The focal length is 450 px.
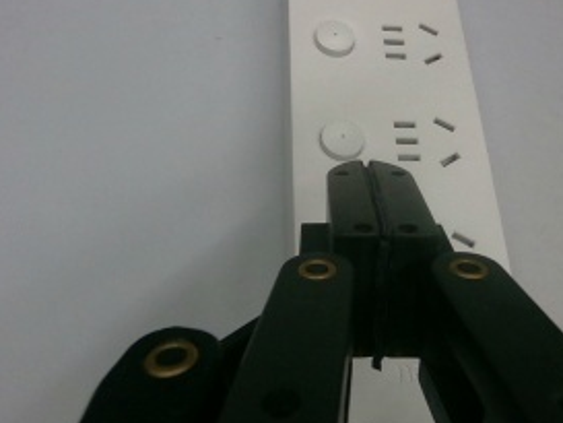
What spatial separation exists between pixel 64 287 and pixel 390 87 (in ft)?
0.436

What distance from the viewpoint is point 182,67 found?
197mm

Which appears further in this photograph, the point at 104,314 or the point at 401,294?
the point at 104,314

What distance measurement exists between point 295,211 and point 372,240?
6.1 cm

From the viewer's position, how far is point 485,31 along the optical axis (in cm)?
20.9

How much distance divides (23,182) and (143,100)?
5.4cm

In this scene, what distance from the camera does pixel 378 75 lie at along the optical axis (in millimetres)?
160

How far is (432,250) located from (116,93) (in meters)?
0.156

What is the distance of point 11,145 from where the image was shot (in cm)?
18.2

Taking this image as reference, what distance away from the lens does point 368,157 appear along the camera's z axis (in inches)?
5.79

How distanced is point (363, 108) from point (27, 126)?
13.0cm

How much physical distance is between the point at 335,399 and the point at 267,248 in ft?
0.385

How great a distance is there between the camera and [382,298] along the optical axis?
8.3cm

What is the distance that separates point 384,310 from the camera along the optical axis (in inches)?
3.27

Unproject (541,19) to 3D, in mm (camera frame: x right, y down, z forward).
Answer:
(132, -98, 213)

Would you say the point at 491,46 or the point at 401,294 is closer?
the point at 401,294

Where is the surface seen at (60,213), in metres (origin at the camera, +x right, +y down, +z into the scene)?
(-0.079, 0.001, 0.172)

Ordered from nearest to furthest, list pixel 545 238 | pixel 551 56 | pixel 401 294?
pixel 401 294
pixel 545 238
pixel 551 56

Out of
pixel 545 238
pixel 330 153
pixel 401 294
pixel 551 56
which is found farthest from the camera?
pixel 551 56

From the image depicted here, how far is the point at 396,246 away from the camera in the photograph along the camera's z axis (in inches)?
3.16

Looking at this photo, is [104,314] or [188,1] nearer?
[104,314]

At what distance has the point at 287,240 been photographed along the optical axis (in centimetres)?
16.0

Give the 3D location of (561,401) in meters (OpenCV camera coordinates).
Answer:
(0.033, 0.022, 0.048)
